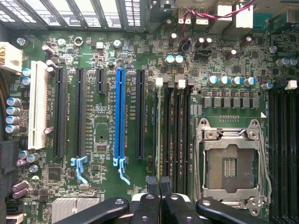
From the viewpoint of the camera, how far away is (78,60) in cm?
19.6

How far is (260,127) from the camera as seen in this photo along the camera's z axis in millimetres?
201

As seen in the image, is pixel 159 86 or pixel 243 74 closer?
pixel 159 86

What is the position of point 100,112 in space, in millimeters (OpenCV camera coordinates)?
(-52, -2, 194)

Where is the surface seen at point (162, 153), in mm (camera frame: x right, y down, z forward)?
(14, 41, 193)

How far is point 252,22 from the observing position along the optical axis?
0.570 feet

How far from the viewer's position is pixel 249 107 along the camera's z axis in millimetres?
198

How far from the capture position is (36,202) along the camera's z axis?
18.8cm

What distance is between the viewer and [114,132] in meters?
0.194

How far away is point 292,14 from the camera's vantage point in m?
0.182

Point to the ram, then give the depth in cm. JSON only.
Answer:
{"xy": [158, 135], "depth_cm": 18.7}

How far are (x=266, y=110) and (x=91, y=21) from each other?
0.676 feet

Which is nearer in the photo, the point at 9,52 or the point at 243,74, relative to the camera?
the point at 9,52

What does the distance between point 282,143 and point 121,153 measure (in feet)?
0.571

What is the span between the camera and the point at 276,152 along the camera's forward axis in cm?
19.8

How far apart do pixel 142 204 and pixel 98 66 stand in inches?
5.95

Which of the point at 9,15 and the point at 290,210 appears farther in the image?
the point at 290,210

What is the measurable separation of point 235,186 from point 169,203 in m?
0.132

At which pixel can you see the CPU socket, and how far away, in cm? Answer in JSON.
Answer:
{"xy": [231, 159], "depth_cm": 19.6}
